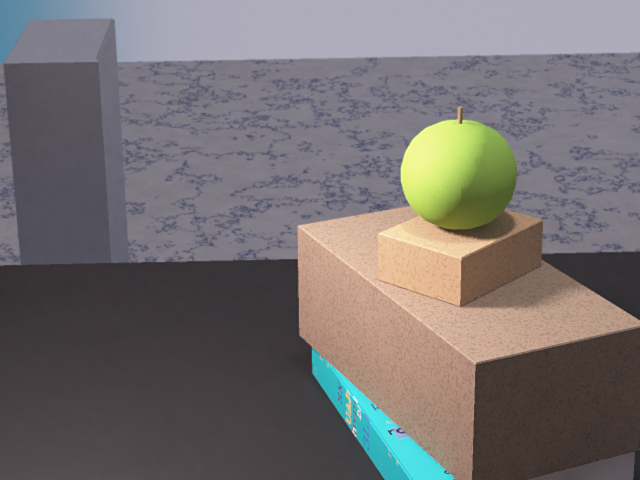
Seen from the camera, the box at (475,361) lies at a depth of 0.84m.
Out of the spot at (29,96) and the spot at (390,197), the one further from the camera is the spot at (390,197).
The estimated distance from the spot at (212,102) to the box at (475,361) is 3.73m.
The spot at (450,163) lies at roughly 0.90m from the camera.
Relative to the camera, the spot at (576,262) sits at a depth of 1.25m.
The spot at (280,232) lies at roughly 3.52m from the camera.
